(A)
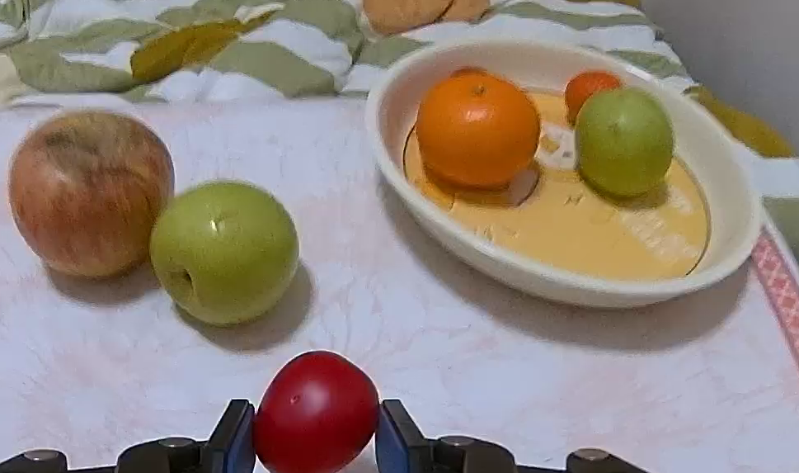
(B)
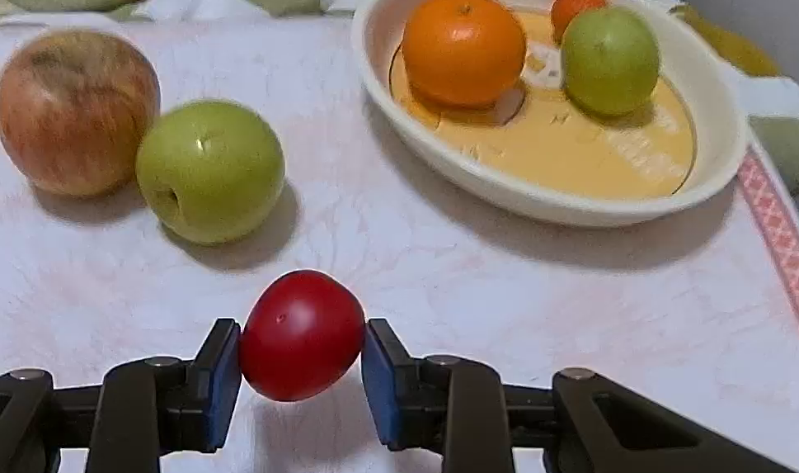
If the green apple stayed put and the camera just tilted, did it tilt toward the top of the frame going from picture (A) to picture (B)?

no

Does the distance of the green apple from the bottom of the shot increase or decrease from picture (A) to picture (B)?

increase

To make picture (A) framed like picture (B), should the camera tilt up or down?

down

